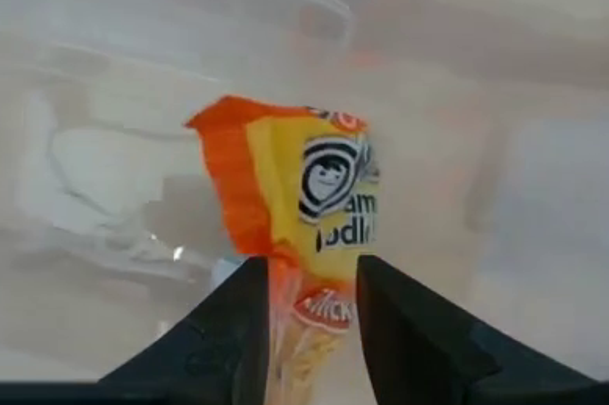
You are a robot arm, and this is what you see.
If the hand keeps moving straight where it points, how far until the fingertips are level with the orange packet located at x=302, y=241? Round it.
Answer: 0.01 m
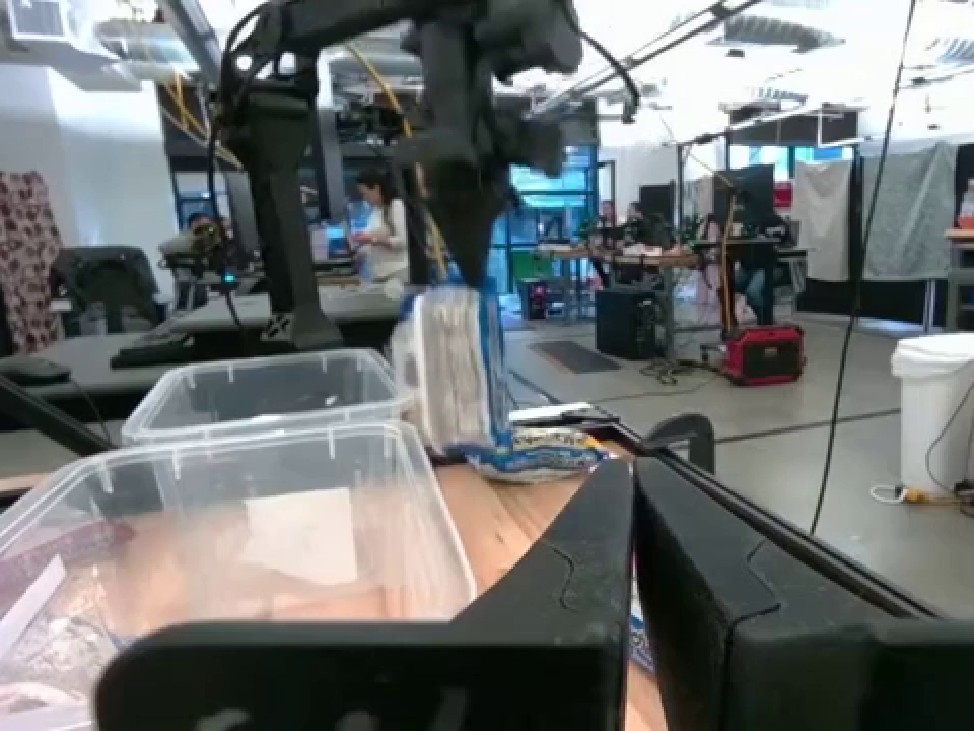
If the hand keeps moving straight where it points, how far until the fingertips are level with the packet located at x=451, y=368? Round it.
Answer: 0.35 m
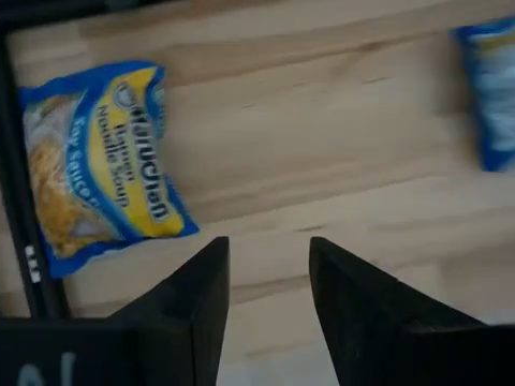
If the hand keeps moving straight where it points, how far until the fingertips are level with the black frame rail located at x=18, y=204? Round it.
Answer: 0.15 m
